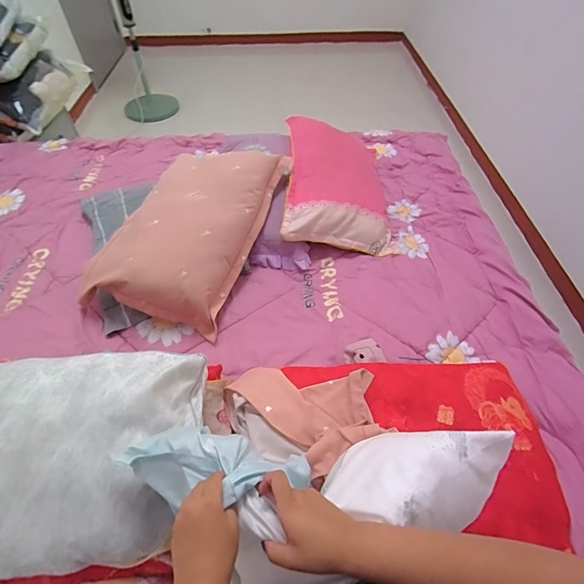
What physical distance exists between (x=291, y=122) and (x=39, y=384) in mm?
1237

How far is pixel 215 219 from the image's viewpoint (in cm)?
102.0

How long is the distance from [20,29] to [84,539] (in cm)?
205.6

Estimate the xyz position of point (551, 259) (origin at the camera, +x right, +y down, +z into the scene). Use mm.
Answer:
(1175, -145, 1670)

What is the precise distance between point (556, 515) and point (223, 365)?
756 mm

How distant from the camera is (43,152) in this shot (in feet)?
5.09

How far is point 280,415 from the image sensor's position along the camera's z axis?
77.8 centimetres

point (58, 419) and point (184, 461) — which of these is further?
point (58, 419)

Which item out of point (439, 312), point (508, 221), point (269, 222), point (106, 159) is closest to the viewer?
point (439, 312)

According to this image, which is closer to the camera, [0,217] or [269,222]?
[269,222]

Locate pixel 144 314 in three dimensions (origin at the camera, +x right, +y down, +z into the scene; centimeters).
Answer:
(-40.6, 6.3, 101.6)

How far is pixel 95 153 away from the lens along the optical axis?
1.56 meters

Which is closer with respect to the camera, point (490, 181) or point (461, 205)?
point (461, 205)

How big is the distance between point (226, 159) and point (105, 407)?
31.01 inches

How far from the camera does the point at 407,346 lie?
98.2 cm

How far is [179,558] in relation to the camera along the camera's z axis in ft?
1.23

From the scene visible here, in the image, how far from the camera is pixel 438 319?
103.4cm

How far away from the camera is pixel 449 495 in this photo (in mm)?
449

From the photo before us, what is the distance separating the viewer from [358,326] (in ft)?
3.36

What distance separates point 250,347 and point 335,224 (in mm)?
467

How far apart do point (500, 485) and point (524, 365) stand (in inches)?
12.63

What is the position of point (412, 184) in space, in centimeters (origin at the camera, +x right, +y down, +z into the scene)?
(46.3, -41.2, 141.2)

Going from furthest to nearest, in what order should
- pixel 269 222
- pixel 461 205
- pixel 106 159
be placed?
1. pixel 106 159
2. pixel 461 205
3. pixel 269 222
